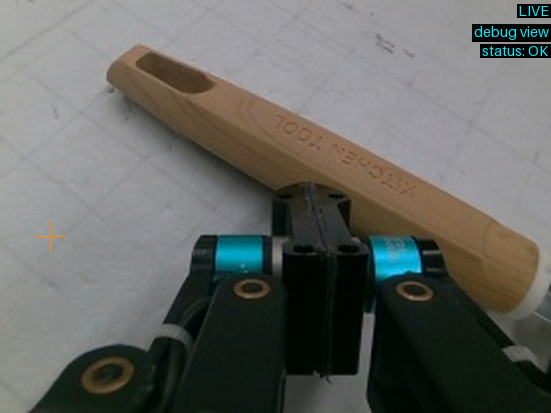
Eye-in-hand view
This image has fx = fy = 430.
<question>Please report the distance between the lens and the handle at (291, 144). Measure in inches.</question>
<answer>4.1 in</answer>
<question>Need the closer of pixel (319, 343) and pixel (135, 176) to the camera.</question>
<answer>pixel (319, 343)</answer>
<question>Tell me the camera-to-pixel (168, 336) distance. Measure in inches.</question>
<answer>2.4 in</answer>
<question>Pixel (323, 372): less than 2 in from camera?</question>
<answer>no</answer>
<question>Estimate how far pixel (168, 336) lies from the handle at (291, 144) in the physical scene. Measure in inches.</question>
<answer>2.3 in</answer>
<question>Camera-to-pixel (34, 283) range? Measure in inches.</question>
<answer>3.8 in</answer>
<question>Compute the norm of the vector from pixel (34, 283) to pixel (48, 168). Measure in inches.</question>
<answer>1.2 in</answer>
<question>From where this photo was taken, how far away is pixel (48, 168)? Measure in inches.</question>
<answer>4.3 in</answer>
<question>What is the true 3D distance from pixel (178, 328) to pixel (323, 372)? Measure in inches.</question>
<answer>1.1 in</answer>
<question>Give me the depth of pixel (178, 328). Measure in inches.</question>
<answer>2.4 in</answer>
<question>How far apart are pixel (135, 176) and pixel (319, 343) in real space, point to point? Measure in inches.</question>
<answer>2.7 in</answer>
